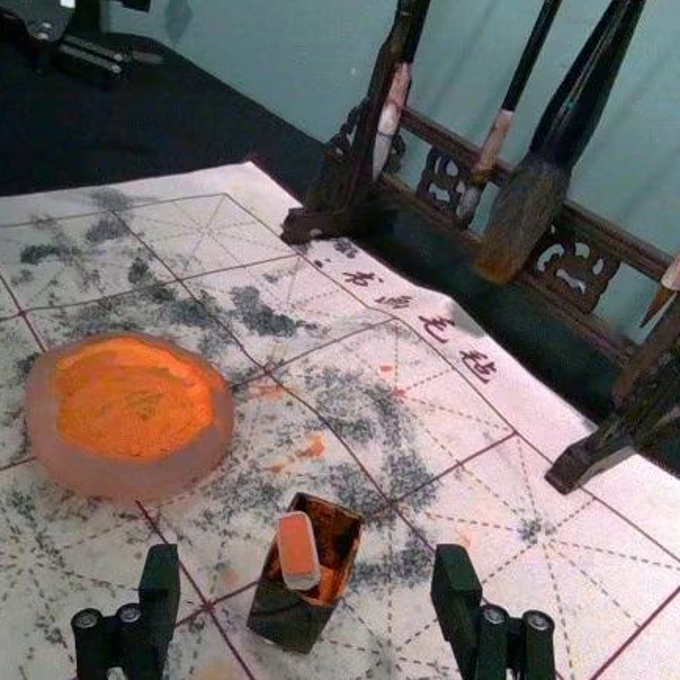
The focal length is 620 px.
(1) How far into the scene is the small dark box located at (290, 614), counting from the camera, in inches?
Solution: It's 8.1in away.
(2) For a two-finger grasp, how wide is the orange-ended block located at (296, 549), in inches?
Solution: Around 0.5in, I'd say.
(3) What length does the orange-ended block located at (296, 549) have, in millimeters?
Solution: My estimate is 24mm.
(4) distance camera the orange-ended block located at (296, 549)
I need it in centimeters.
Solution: The depth is 18.0cm.
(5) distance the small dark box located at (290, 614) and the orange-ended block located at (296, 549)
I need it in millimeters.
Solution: That's roughly 38mm.
